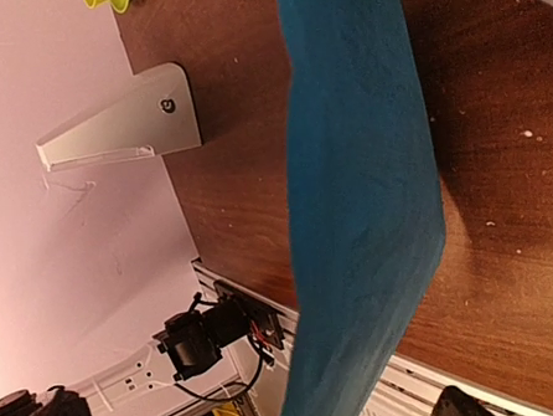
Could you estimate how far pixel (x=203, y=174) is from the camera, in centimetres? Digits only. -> 57.6
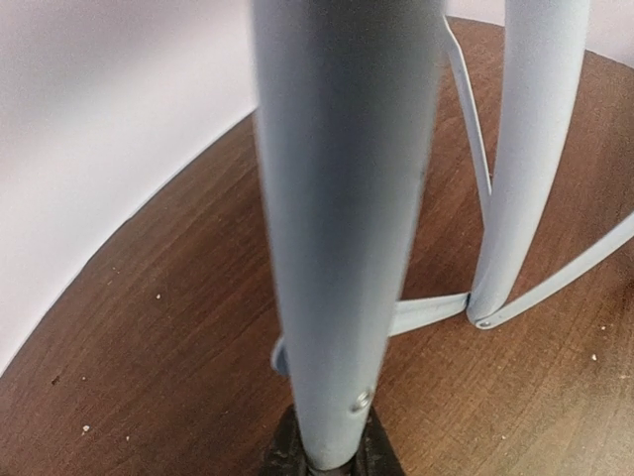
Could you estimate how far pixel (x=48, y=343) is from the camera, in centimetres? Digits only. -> 27.0
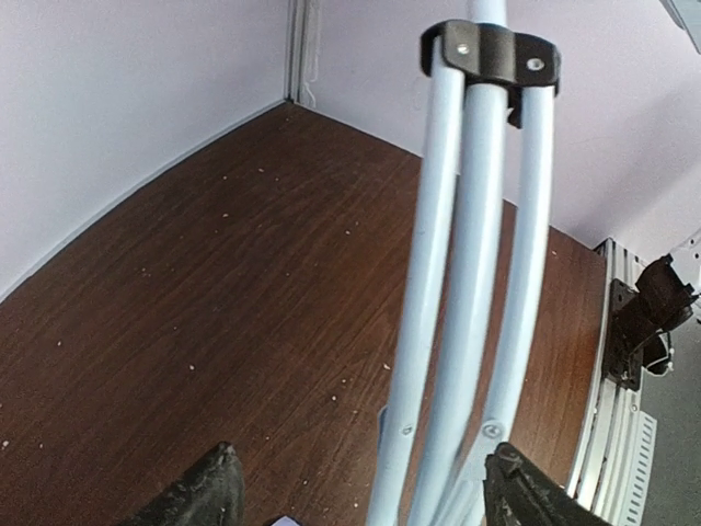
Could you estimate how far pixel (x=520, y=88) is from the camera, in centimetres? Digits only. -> 13.0
